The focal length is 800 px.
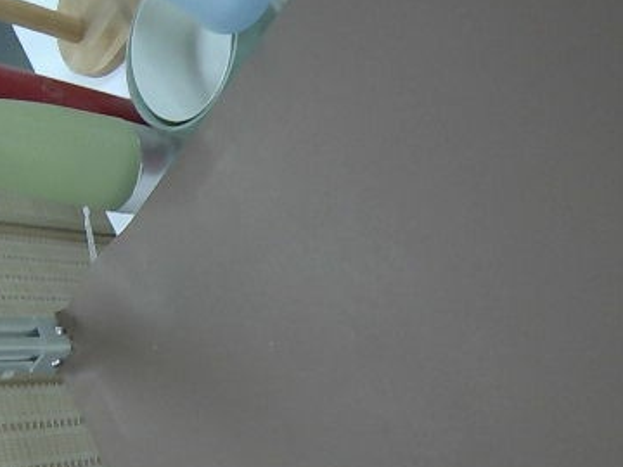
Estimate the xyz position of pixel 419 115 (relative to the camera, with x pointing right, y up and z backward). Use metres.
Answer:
(0.057, 0.063, -0.429)

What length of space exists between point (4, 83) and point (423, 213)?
0.366 m

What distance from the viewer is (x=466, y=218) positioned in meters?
0.404

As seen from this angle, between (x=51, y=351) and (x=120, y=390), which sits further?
(x=51, y=351)

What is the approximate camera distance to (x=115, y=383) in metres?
0.591

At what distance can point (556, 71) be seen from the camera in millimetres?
378

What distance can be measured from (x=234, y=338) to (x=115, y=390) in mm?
130

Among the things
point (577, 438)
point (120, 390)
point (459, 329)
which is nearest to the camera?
point (577, 438)

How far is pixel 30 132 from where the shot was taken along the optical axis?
22.31 inches

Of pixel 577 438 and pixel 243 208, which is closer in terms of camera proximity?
pixel 577 438

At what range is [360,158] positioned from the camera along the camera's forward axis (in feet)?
1.491

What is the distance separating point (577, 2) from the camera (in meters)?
0.374

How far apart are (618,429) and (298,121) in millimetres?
257

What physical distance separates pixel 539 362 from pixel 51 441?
0.810 meters

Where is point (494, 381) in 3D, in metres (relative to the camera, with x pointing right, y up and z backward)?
(0.089, -0.072, -0.384)

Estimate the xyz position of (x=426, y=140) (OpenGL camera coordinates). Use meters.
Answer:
(0.061, 0.049, -0.425)

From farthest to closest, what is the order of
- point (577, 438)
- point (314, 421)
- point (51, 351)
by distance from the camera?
point (51, 351) > point (314, 421) > point (577, 438)

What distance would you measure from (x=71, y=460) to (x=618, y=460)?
0.829 meters

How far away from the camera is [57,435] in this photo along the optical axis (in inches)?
40.77

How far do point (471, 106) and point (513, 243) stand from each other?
75 millimetres

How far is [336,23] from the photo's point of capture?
1.559ft

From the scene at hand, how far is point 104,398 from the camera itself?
0.598 m

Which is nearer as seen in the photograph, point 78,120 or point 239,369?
point 239,369
